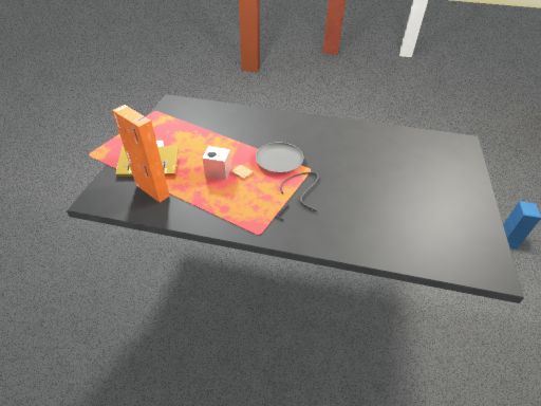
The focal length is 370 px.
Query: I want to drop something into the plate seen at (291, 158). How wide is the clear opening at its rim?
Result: 5.8 inches
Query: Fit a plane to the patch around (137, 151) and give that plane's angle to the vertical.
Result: 0 degrees
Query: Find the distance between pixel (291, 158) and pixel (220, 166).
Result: 9.4 inches
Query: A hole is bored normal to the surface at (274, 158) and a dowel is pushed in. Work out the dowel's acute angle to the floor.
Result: 90 degrees
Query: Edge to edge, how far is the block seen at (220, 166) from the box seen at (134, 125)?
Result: 4.8 inches
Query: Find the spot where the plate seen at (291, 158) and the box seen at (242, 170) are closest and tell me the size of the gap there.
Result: 1.1 inches
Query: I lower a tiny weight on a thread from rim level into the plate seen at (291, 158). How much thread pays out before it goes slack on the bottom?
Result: 0.5 inches
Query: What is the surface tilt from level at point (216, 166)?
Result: 90 degrees
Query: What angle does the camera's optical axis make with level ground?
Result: 45 degrees
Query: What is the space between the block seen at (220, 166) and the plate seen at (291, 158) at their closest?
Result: 3.1 inches
